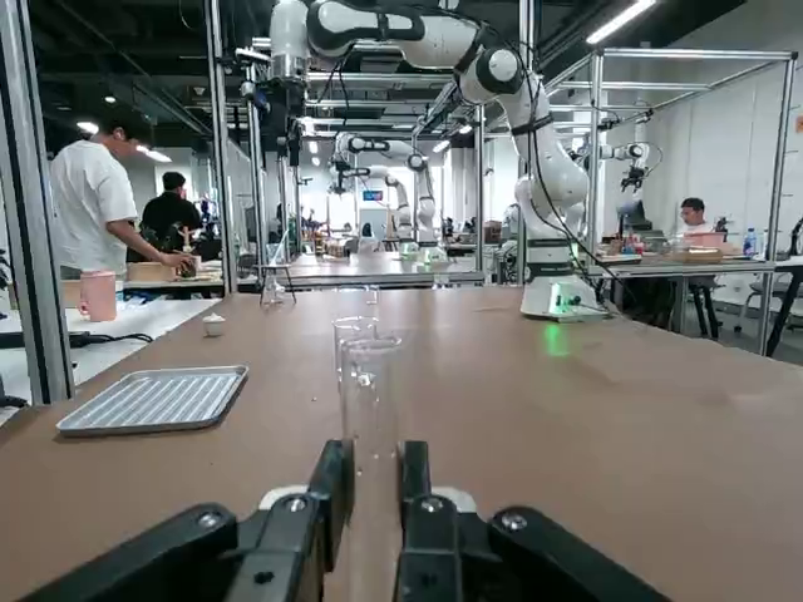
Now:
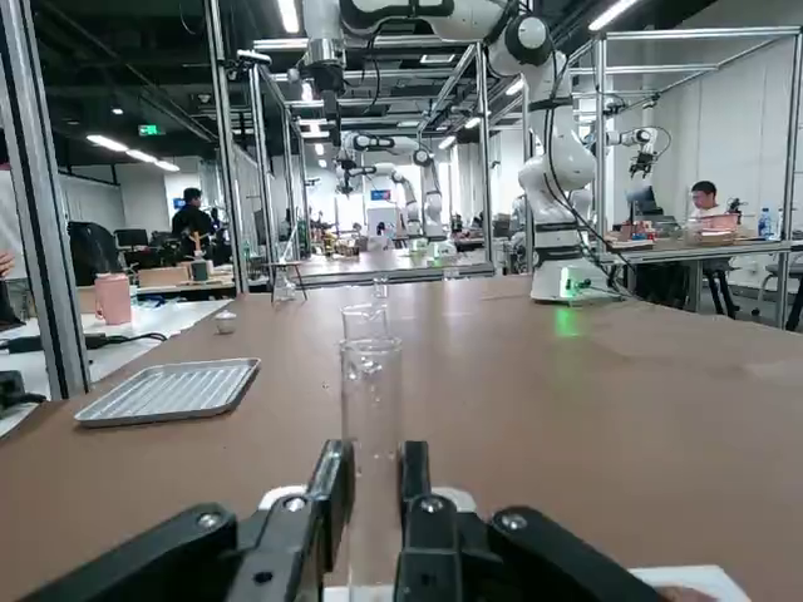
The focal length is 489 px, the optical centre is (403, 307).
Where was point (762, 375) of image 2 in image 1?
[746, 406]
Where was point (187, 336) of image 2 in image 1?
[174, 339]
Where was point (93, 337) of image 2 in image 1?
[77, 336]
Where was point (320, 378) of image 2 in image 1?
[309, 390]
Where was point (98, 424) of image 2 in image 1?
[80, 434]
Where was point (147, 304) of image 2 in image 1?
[133, 300]
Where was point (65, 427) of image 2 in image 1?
[46, 435]
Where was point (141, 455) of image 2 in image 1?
[124, 470]
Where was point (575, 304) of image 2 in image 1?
[564, 320]
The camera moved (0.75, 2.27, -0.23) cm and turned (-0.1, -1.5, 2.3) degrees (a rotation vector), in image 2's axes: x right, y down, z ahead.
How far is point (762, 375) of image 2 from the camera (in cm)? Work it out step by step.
In image 1: (746, 406)
Lens distortion: small
Without the rotation = (746, 406) rotated by (0.1, 1.5, -2.3) degrees = (769, 393)
Disparity in y = 393 - 375 = 18 px
Pixels from centre = 393 - 307 = 86 px
Depth = (focal length * move down - pixels from centre * move ahead) / disparity = (489 * 2.27 - 86 * (-0.23)) / 18 = (1110.03 - (-19.78)) / 18 = 1129.81 / 18 = 62.8 cm
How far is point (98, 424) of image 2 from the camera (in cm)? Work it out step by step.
In image 1: (80, 434)
Lens distortion: small
Without the rotation = (80, 434) rotated by (0.1, 1.5, -2.3) degrees = (103, 443)
Disparity in y = 443 - 424 = 19 px
Pixels from centre = 443 - 307 = 136 px
Depth = (focal length * move down - pixels from centre * move ahead) / disparity = (489 * 2.27 - 136 * (-0.23)) / 19 = (1110.03 - (-31.28)) / 19 = 1141.31 / 19 = 60.1 cm
